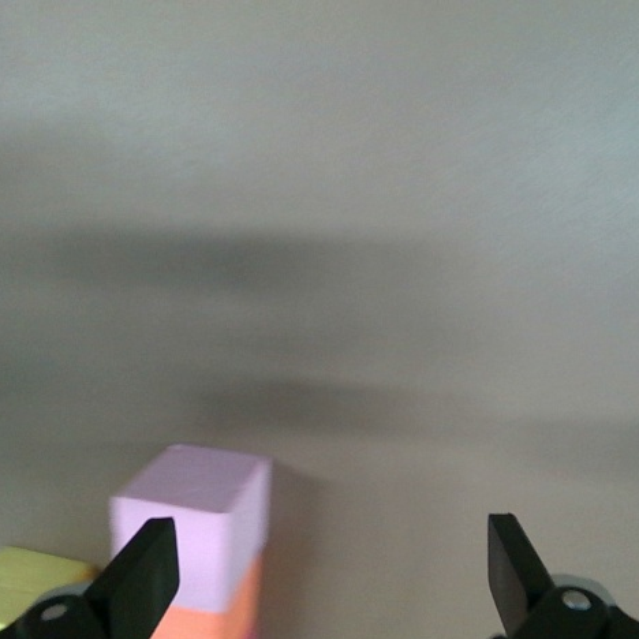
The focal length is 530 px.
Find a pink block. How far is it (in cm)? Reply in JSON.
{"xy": [212, 490], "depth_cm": 28.5}
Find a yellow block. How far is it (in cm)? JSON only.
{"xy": [3, 586], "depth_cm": 33.0}
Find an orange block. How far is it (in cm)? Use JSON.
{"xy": [189, 631], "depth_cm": 28.1}
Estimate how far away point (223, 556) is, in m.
0.27
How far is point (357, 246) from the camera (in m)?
0.28
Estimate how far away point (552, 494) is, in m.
0.30
